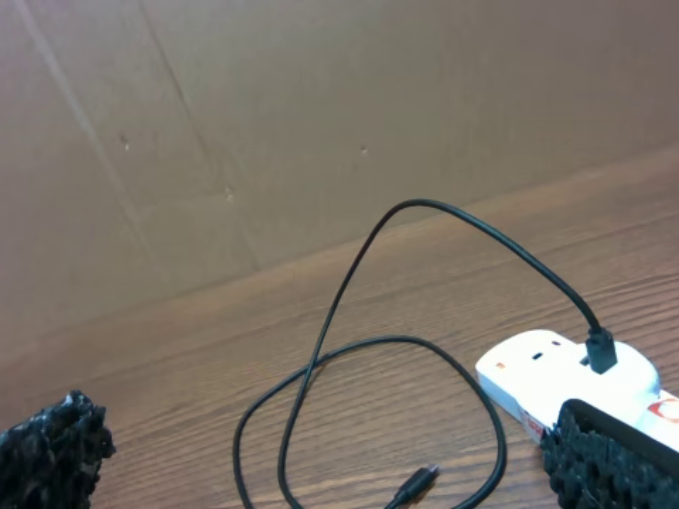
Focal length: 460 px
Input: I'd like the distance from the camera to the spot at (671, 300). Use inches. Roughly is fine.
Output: 14 in
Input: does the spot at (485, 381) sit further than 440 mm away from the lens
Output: no
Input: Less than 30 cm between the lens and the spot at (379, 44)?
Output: no
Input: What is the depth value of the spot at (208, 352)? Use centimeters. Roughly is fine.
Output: 50 cm
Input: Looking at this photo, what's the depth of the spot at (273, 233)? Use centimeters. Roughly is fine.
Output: 64 cm
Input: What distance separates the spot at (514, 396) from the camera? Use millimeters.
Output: 271 mm
